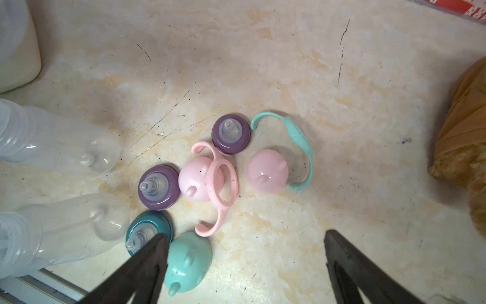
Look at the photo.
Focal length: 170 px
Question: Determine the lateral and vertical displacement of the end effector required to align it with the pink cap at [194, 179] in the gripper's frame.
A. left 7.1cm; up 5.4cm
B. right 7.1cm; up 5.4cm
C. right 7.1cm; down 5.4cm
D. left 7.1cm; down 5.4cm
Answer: D.

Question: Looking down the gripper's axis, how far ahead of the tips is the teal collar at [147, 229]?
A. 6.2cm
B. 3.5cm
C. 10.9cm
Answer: C.

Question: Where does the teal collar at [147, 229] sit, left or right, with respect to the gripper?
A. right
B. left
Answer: B.

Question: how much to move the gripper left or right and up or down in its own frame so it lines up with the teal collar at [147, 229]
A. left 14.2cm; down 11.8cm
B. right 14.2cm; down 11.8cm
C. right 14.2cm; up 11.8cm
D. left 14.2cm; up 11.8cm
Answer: A.

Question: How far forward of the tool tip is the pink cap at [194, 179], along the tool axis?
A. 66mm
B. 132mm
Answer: B.

